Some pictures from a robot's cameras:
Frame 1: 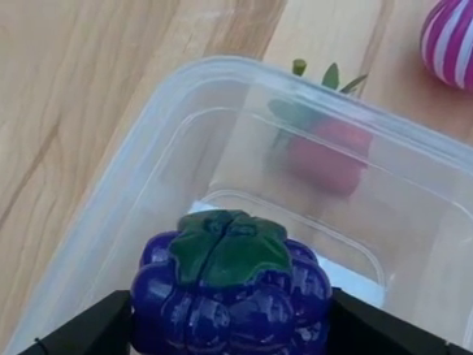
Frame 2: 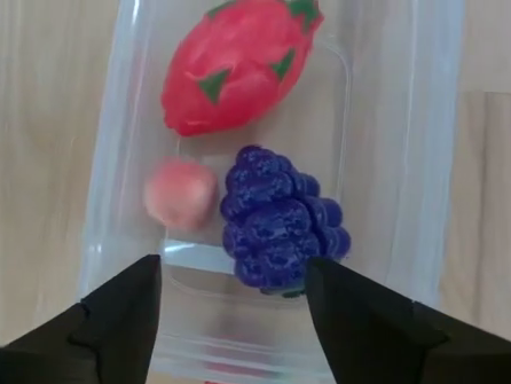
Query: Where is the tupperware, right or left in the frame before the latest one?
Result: right
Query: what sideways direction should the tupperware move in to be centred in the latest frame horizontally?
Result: left
